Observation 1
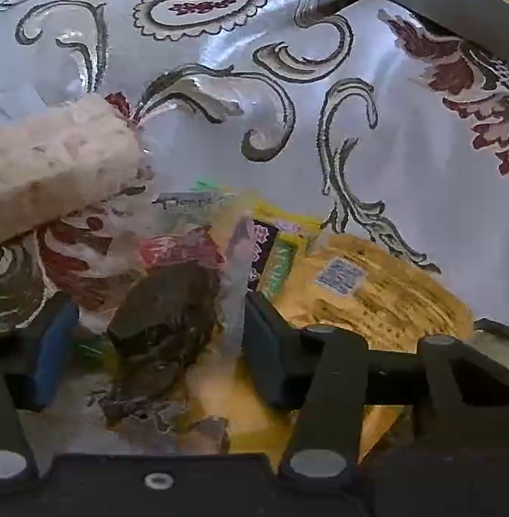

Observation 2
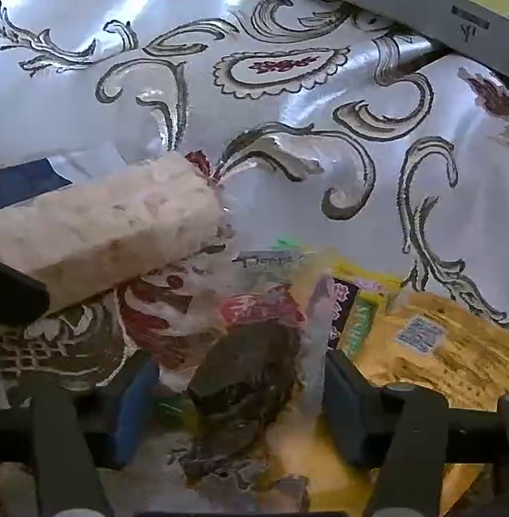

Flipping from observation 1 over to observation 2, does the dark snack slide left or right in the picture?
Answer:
right
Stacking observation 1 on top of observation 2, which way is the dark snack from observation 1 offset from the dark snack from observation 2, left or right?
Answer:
left
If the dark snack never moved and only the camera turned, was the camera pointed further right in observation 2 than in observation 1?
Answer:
no
